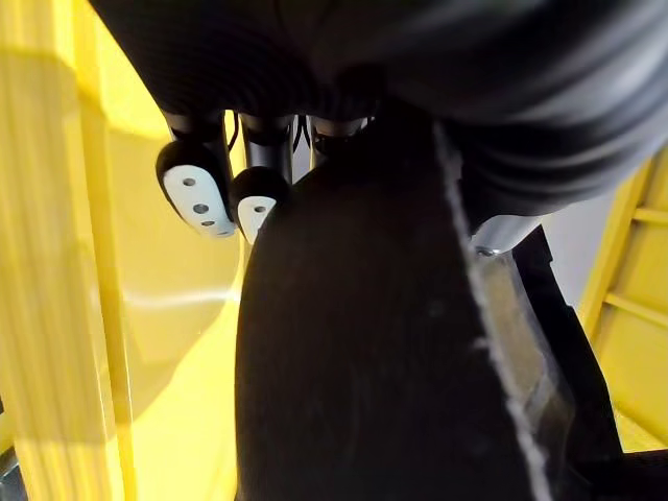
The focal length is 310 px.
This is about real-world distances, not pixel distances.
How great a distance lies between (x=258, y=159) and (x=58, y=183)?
0.207ft

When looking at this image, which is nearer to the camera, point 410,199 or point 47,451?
point 410,199

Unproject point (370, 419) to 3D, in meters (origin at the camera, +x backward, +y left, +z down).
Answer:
(-0.059, -0.006, 0.030)

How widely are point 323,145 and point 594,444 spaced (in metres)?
0.157

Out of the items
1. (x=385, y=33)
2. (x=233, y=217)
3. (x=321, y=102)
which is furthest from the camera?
(x=233, y=217)

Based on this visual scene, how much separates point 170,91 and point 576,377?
0.143m

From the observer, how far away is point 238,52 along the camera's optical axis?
61 mm

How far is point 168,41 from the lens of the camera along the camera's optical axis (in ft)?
0.196

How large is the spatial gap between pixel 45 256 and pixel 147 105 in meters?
0.073

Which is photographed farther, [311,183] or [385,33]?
[311,183]

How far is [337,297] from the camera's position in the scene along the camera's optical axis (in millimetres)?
67

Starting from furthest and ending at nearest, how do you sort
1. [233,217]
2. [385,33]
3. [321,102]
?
[233,217], [321,102], [385,33]

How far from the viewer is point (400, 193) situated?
0.209 feet

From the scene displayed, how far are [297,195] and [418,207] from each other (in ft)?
0.118

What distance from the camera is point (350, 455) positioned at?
0.198ft

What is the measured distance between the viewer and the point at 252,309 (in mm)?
83

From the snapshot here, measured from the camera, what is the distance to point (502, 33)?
0.133ft

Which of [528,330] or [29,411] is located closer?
[528,330]

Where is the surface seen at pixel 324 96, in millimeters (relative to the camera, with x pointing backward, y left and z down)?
(-72, 4, -38)

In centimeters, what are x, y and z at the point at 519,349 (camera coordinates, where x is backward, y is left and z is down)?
(-8.5, -4.8, 2.4)

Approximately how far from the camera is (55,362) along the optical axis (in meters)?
0.117

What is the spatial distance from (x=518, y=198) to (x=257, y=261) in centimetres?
6.5

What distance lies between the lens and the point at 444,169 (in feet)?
0.202
